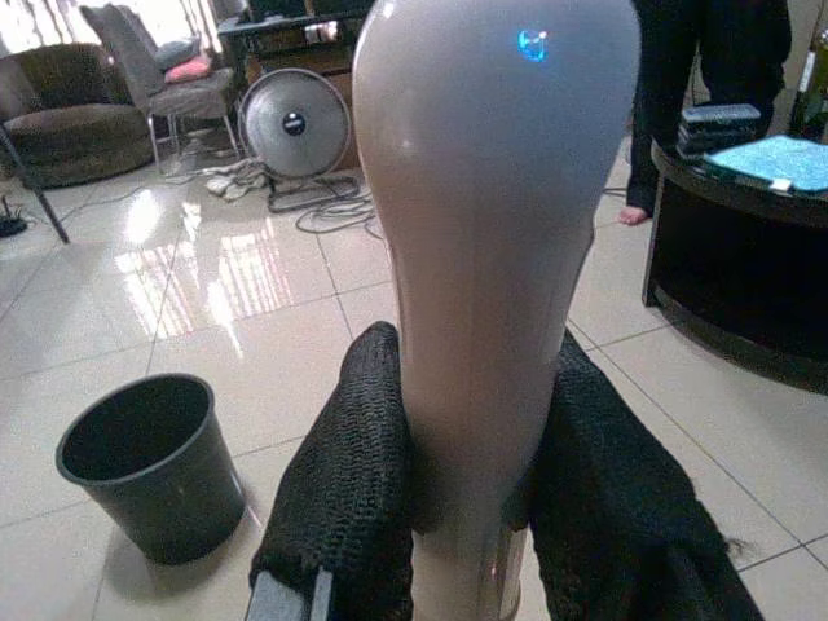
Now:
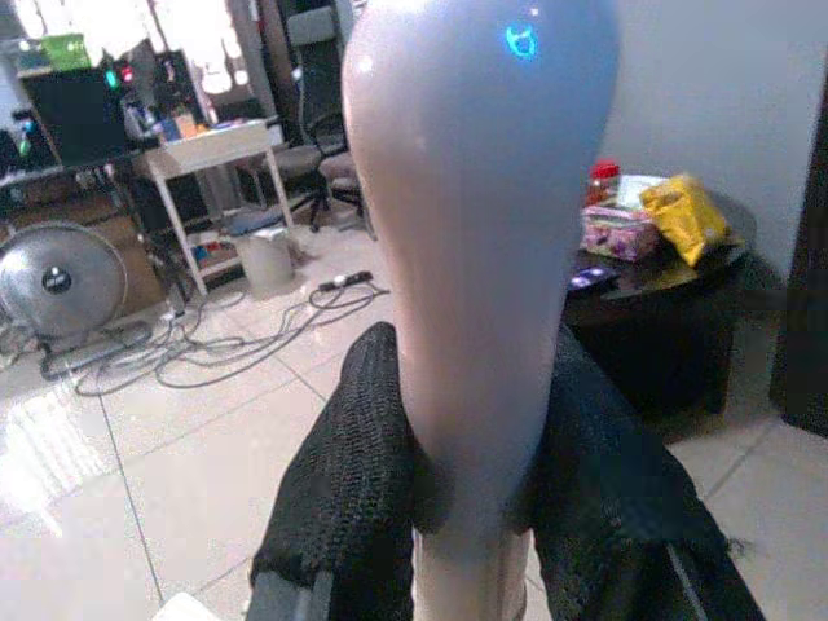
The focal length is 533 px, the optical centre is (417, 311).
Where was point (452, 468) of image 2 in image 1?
on the gripper
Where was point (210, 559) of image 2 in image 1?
hidden
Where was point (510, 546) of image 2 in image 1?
on the gripper
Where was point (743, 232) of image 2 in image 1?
out of view
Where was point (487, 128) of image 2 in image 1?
moved
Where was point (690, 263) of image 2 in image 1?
out of view
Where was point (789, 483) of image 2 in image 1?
out of view
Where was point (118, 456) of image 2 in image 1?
[335, 285]
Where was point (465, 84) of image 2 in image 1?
moved
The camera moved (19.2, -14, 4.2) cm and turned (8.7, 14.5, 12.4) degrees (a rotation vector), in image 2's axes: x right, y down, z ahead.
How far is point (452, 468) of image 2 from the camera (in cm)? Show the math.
In image 1: it moves with the camera, so can't triangulate
Estimated depth ≈ 7.0 cm
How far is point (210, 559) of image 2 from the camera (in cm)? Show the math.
In image 1: hidden, so can't triangulate
Estimated depth ≈ 109.5 cm
